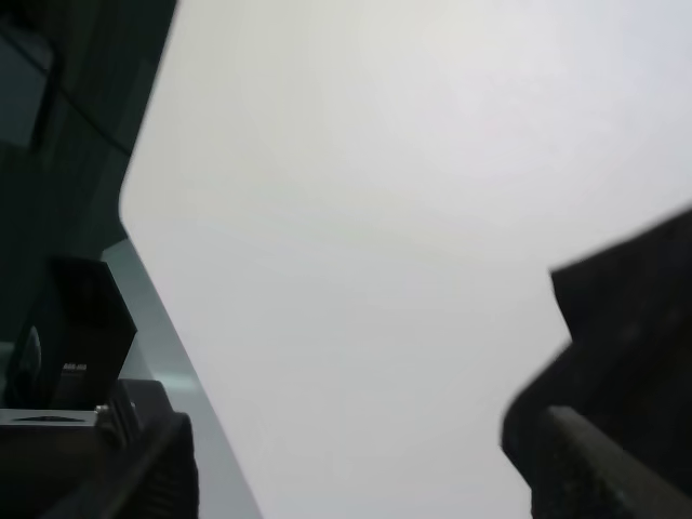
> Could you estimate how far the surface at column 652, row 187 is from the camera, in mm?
239 millimeters.
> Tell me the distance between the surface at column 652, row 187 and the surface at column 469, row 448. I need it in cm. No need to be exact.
14 centimeters.
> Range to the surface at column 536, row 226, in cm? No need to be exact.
28 centimeters.
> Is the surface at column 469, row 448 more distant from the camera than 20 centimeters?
Yes.
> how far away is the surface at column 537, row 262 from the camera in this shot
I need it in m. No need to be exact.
0.28 meters.
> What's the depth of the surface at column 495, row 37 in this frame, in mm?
291 millimeters.
